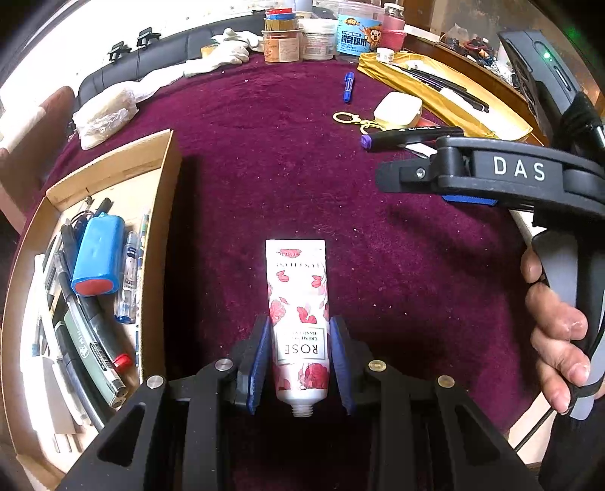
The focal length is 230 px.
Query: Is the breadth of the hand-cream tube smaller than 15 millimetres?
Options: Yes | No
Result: No
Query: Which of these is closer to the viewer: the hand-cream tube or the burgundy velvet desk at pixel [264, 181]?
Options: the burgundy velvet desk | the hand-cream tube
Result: the hand-cream tube
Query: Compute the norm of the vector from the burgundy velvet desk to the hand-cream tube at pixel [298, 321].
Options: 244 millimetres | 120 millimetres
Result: 120 millimetres
